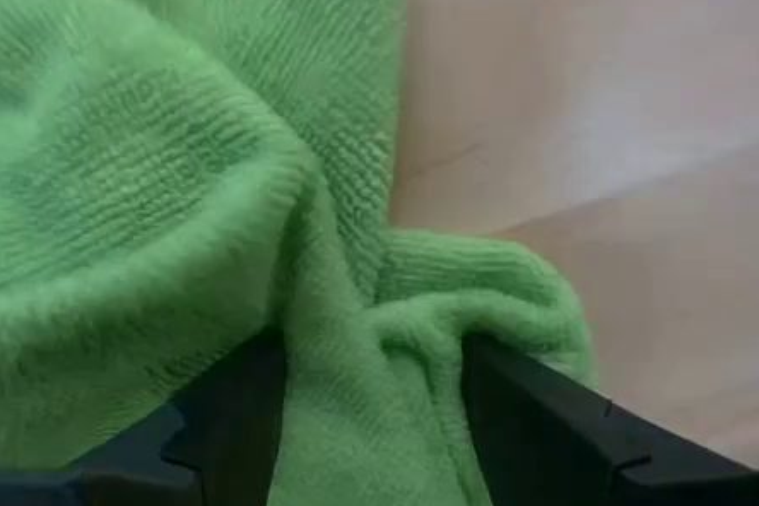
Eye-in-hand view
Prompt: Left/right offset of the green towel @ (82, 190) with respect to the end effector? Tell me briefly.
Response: 1.9 in left to line up with the green towel.

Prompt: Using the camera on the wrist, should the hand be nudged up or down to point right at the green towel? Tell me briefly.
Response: The answer is up.

